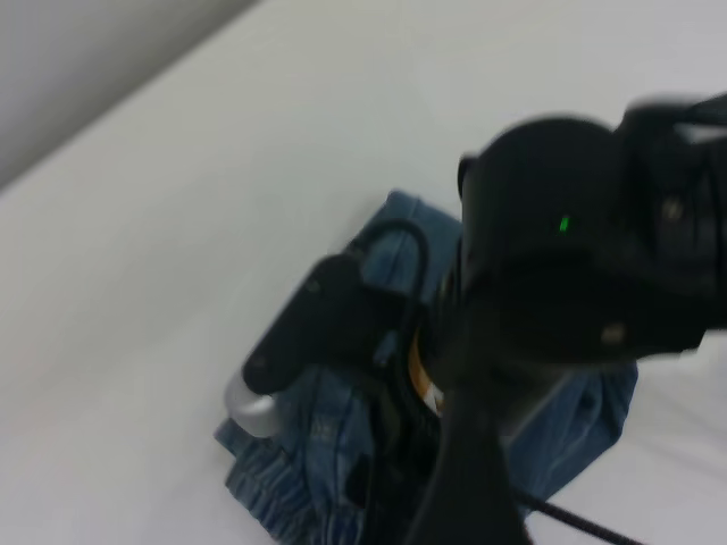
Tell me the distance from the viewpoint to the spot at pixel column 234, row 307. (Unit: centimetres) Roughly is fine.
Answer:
51 cm
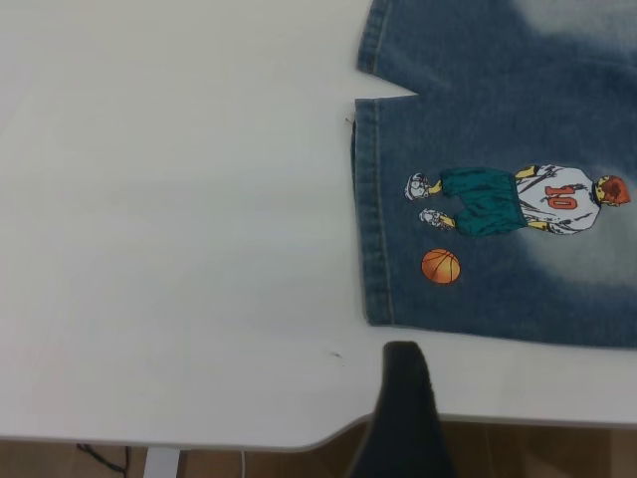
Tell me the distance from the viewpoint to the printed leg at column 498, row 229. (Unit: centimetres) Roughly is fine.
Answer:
47 cm
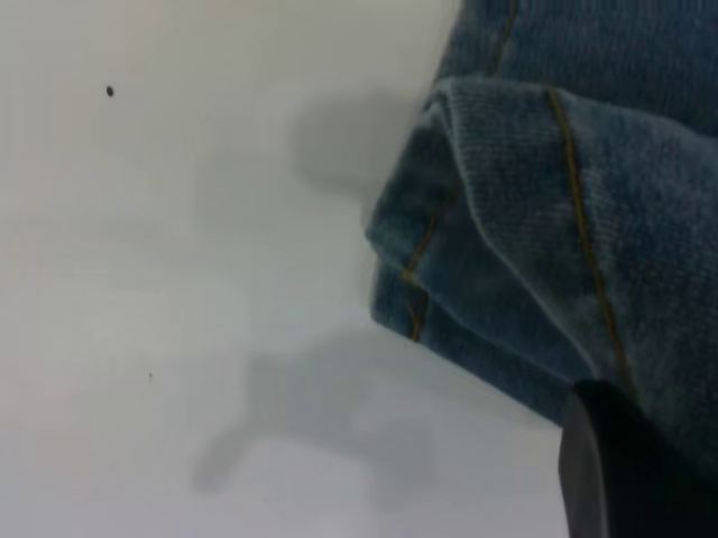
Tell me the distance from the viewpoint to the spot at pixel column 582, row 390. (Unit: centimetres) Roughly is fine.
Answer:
12 cm
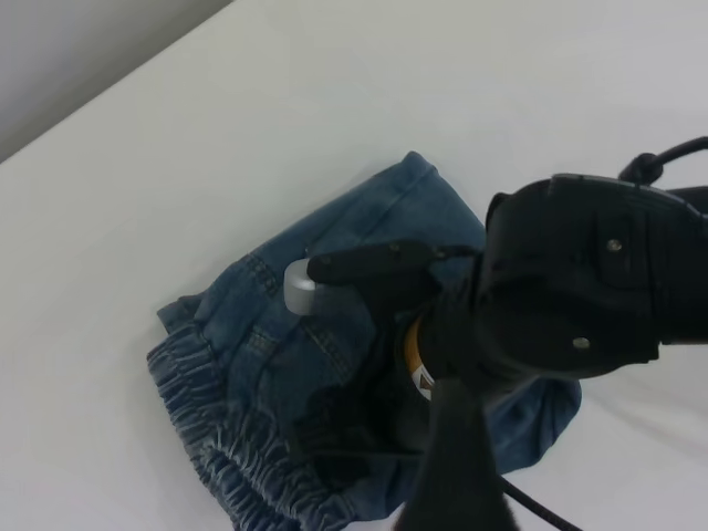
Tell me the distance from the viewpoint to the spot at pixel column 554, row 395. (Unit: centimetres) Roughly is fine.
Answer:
44 cm
